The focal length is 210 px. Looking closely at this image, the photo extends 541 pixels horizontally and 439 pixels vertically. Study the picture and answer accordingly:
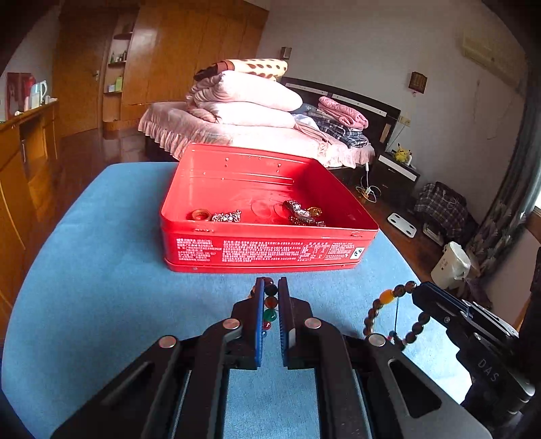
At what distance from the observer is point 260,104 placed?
3.540 ft

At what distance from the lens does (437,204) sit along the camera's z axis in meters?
1.60

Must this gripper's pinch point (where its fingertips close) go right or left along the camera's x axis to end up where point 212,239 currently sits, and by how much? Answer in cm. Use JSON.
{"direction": "left", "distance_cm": 5.1}

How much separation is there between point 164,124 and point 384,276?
1.67 meters

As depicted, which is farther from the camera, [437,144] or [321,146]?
[437,144]

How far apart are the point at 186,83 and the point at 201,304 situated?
3.55m

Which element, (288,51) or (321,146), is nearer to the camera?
(321,146)

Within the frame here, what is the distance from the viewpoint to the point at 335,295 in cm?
22.3

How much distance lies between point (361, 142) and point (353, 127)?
16.8cm

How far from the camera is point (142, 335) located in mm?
136

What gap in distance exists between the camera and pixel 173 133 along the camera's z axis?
119.1cm

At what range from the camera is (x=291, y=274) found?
23.5cm

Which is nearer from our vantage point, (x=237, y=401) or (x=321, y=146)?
(x=237, y=401)

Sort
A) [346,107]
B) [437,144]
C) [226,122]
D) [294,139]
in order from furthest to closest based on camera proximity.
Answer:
[437,144] → [346,107] → [294,139] → [226,122]

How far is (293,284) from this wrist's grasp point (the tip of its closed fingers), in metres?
0.10

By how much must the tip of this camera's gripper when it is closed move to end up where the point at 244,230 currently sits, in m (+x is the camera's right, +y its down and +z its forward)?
(-0.022, -0.034, 0.052)

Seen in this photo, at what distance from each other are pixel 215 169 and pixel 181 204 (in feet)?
0.44

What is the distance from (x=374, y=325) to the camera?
7.74 inches

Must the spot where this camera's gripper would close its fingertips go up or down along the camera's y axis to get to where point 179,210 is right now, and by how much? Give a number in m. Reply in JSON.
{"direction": "up", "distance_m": 0.061}

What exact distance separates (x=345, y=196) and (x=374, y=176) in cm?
199.1

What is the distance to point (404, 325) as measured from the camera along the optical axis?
20.0 cm

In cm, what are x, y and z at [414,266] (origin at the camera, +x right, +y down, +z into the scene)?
(101.4, 25.5, 119.7)

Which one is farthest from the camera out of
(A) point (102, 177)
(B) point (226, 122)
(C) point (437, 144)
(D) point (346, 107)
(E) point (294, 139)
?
(C) point (437, 144)

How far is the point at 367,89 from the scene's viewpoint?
193.9 centimetres

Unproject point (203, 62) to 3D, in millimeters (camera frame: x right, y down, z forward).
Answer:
(-1071, -2699, 2399)

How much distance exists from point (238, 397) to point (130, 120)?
3471mm

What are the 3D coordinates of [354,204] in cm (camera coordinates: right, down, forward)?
(12.2, -3.8, 28.3)
